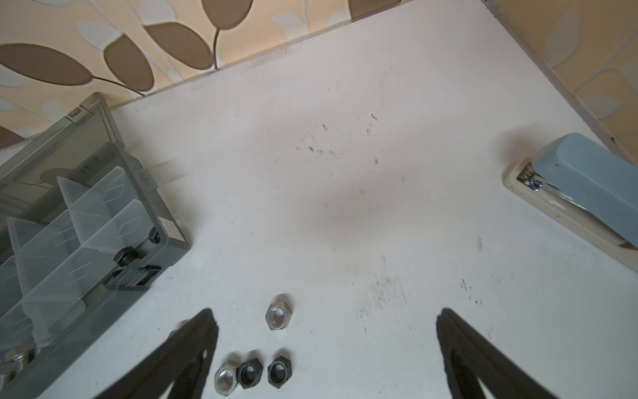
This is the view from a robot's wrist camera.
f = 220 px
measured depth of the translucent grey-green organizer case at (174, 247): 26.7 cm.
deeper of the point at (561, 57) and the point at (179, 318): The point at (561, 57).
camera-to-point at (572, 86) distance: 32.7 cm.
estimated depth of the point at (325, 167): 30.3 cm.
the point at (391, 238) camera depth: 25.4 cm.
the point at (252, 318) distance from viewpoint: 25.1 cm.
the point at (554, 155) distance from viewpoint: 19.3 cm.
